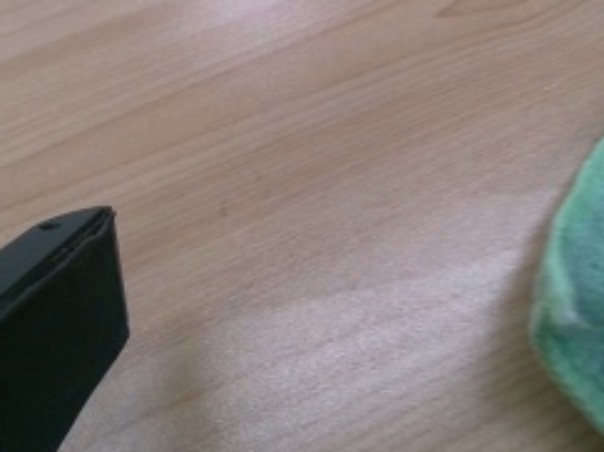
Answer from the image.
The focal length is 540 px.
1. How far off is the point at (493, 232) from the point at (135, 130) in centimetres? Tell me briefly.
Somewhere around 9.4 cm.
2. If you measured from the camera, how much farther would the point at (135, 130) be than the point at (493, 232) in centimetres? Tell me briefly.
About 2.2 cm.
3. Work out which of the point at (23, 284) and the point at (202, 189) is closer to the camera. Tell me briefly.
The point at (23, 284) is in front.
